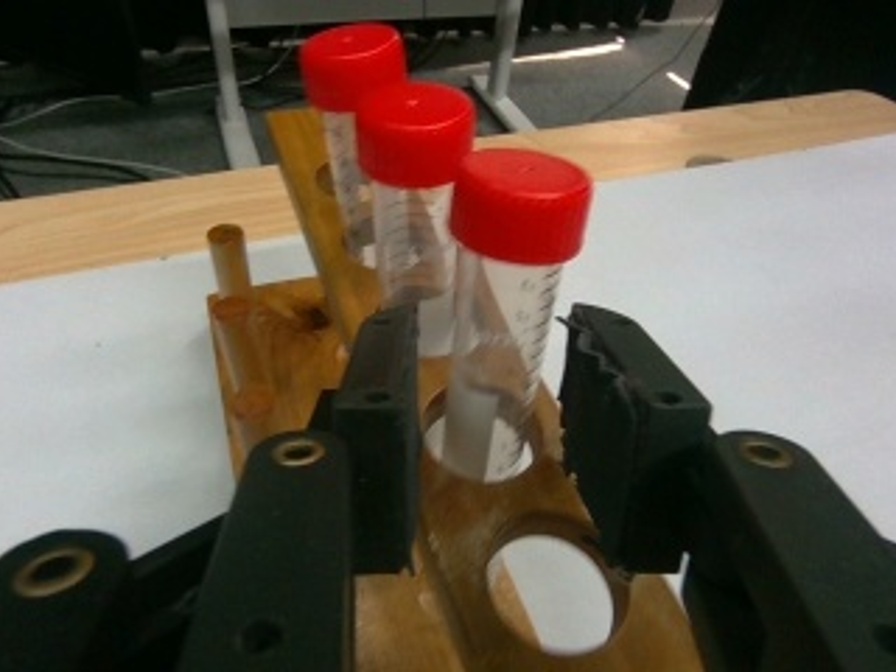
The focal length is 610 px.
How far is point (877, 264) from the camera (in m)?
0.32
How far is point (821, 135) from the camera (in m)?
0.47
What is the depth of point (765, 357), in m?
0.26
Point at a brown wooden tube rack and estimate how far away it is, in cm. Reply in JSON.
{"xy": [463, 637], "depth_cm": 9.0}
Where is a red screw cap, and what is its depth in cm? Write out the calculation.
Pixel: (522, 189)
Edge pixels: (455, 193), (587, 219)
Size in the image = sqrt((587 - 455)**2 + (219 - 193)**2) = 135 px
Actual size ~ 1.6 cm
Distance from the camera = focal length * actual size / size in the image = 610 * 1.6 / 135 = 7.2 cm
